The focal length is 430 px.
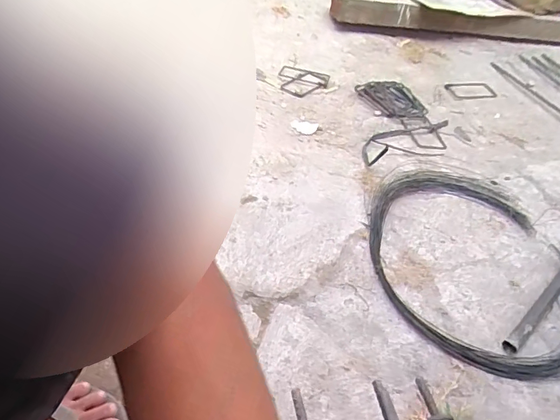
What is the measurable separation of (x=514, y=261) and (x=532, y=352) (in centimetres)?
20.1

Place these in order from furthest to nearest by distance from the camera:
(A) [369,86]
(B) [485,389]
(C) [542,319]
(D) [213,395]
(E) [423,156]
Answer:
(A) [369,86] > (E) [423,156] > (C) [542,319] > (B) [485,389] > (D) [213,395]

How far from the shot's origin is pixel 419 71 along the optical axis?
4.674ft

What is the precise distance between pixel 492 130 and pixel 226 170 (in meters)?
0.786

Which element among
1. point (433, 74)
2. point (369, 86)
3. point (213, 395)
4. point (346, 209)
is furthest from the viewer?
point (433, 74)

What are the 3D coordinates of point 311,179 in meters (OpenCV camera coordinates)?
(0.064, -0.062, 0.893)

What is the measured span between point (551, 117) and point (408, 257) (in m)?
0.860

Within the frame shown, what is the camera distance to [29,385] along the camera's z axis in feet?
1.150

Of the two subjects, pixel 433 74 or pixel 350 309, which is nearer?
pixel 350 309

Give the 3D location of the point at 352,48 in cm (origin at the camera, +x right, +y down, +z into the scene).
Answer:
(24.1, -53.8, 145.8)

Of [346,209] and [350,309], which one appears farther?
[346,209]

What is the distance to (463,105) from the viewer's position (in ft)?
4.343

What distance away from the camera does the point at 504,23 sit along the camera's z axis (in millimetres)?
1702

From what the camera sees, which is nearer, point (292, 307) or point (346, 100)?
point (292, 307)

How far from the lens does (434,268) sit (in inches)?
30.54

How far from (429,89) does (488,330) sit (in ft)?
3.202

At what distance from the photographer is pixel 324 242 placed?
2.523 feet

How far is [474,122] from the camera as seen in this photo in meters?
1.241

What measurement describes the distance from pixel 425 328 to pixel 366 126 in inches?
23.41

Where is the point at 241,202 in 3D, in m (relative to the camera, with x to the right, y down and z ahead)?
(-0.072, -0.015, 0.810)

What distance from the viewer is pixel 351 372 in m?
0.604

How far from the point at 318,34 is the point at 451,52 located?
45.4 cm

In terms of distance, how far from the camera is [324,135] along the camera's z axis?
3.485 feet
